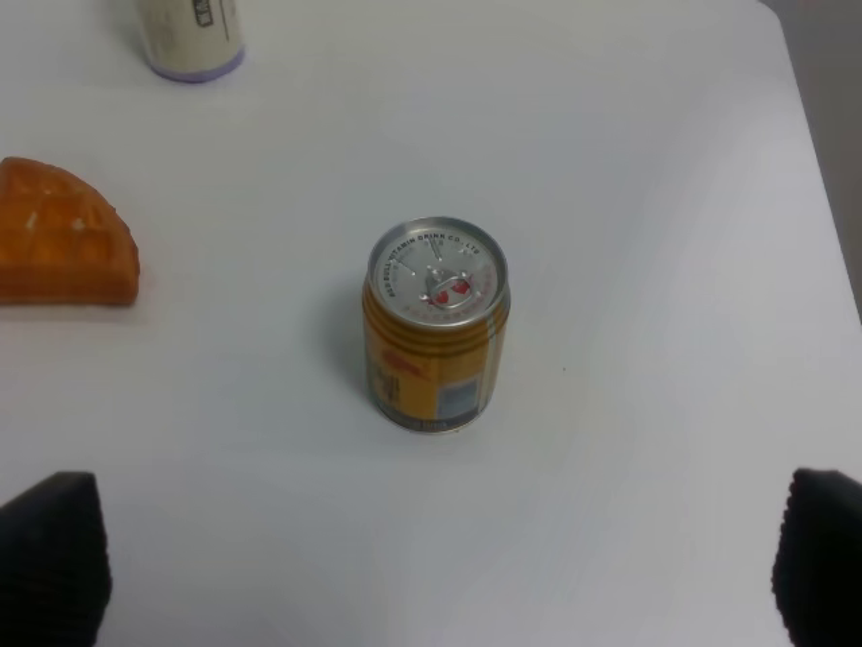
| approach-axis distance from fingertips to the waffle @ (68, 248) | 30 cm |
| lateral correction for the waffle @ (68, 248) | 17 cm to the left |
